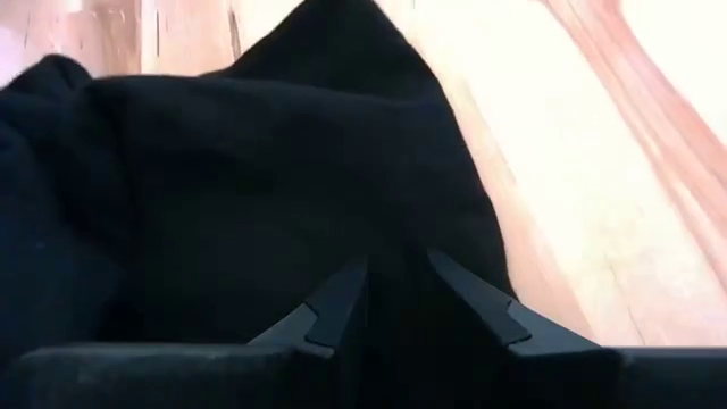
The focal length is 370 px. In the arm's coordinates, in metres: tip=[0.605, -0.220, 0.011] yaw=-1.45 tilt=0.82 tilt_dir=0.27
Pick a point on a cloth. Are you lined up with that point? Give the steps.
Cloth: at (397, 273)
Going straight down, the gripper lands at: (400, 273)
Offset right in the picture ≈ -0.001 m
Offset up in the picture ≈ 0.000 m
Picture right, in the arm's axes = (cos(yaw), sin(yaw)) = (cos(-1.45), sin(-1.45)) = (0.121, -0.993)
Picture up, in the arm's axes = (-sin(yaw), cos(yaw)) = (0.993, 0.121)
Move = offset right * picture right + offset up * picture up = -0.001 * (0.121, -0.993) + 0.000 * (0.993, 0.121) = (0.000, 0.001) m
Target = tip + move = (0.605, -0.220) + (0.000, 0.001) = (0.605, -0.219) m
Distance to move = sqrt(0.000^2 + 0.001^2) = 0.001 m
Lined up (within 0.02 m)? 0.001 < 0.02, so yes
